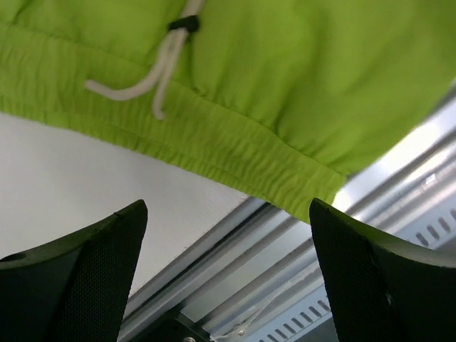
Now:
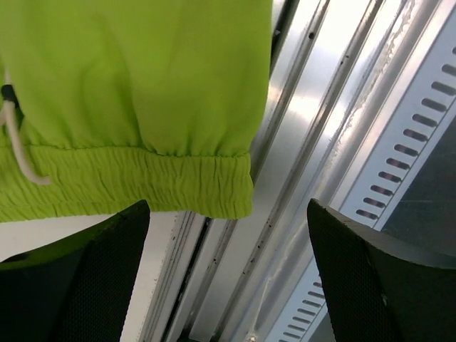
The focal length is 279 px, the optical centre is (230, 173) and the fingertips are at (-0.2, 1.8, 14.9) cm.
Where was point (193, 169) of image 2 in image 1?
[308, 170]
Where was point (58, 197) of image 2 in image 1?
[158, 136]
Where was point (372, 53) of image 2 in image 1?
out of view
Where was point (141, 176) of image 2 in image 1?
[253, 153]
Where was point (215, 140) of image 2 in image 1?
[336, 154]
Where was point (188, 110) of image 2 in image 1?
[340, 122]
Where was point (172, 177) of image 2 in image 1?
[284, 167]
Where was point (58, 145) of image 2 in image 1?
[201, 91]
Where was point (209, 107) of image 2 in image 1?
[350, 127]
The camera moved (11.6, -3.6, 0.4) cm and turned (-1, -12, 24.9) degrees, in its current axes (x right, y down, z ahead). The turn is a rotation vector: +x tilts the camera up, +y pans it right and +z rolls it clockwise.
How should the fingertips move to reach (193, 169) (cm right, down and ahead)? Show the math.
In image 1: (308, 170)
Lens distortion: small
Corrected for the turn = (308, 170) rotated by (1, 12, -24.9) degrees = (363, 116)
Parallax in x = 363 - 193 = 170 px
Pixels from centre = 363 - 230 = 133 px
Depth = (focal length * move right - pixels from centre * move ahead) / parallax = (279 * 11.6 - 133 * 0.4) / 170 = (3236.4 - 53.2) / 170 = 3183.2 / 170 = 18.7 cm
Right of the camera = (x - centre x) * depth / focal length = (193 - 230) * 18.7 / 279 = -2.5 cm
Down from the camera = (y - centre y) * depth / focal length = (169 - 173) * 18.7 / 279 = -0.3 cm
Offset = (right, down, depth) - fingertips = (-2.5, -0.3, 18.7) - (-0.2, 1.8, 14.9) = (-2.3, -2.1, 3.8) cm
Is that point where the fingertips would close? no
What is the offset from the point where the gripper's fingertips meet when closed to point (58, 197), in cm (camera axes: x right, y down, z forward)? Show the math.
In image 1: (158, 136)
Lens distortion: small
Corrected for the turn = (158, 136) rotated by (1, 12, -24.9) degrees = (207, 153)
Parallax in x = 207 - 58 = 149 px
Pixels from centre = 207 - 230 = -23 px
Depth = (focal length * move right - pixels from centre * move ahead) / parallax = (279 * 11.6 - (-23) * 0.4) / 149 = (3236.4 - (-9.2)) / 149 = 3245.6 / 149 = 21.8 cm
Right of the camera: about -13.6 cm
Down from the camera: about 1.9 cm
Offset = (right, down, depth) - fingertips = (-13.6, 1.9, 21.8) - (-0.2, 1.8, 14.9) = (-13.4, 0.1, 6.9) cm
Is that point where the fingertips would close? no
